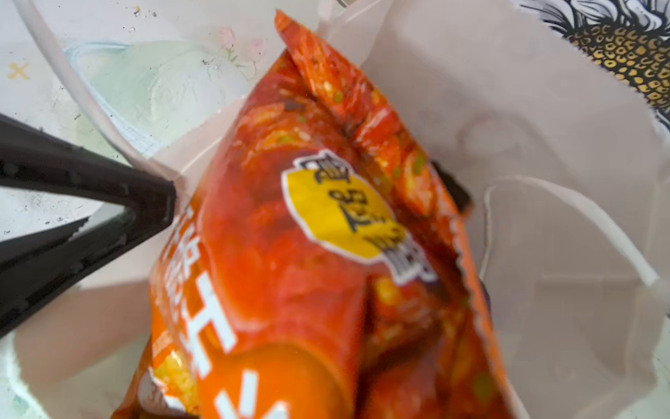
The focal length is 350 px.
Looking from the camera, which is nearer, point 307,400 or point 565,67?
point 307,400

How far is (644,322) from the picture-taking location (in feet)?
0.453

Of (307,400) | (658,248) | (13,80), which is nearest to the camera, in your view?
(307,400)

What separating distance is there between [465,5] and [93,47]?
0.391 meters

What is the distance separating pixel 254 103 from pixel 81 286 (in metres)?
0.077

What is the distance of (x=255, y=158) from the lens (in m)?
0.080

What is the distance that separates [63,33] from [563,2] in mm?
505

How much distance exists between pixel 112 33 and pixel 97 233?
0.372 metres

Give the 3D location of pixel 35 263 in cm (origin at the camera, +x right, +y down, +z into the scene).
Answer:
(-8.3, 1.4, 8.6)

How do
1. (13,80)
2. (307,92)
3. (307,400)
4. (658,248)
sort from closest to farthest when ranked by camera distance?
(307,400) → (307,92) → (658,248) → (13,80)

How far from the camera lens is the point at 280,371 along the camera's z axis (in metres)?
0.056

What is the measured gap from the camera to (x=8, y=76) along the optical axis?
1.041 ft

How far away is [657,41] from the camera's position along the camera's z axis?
0.326 m

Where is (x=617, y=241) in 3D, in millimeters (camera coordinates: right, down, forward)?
(101, 10, 144)

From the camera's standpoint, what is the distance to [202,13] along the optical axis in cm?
39.1

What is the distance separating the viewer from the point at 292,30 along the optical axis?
0.100 metres

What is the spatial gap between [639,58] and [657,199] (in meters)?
0.269

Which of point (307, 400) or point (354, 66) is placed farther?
point (354, 66)

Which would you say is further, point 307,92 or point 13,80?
point 13,80

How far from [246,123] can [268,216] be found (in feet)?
0.101

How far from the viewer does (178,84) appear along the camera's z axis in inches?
14.40

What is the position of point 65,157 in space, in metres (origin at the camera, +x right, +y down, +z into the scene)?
(-0.068, -0.012, 0.078)

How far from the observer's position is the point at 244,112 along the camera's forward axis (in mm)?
94
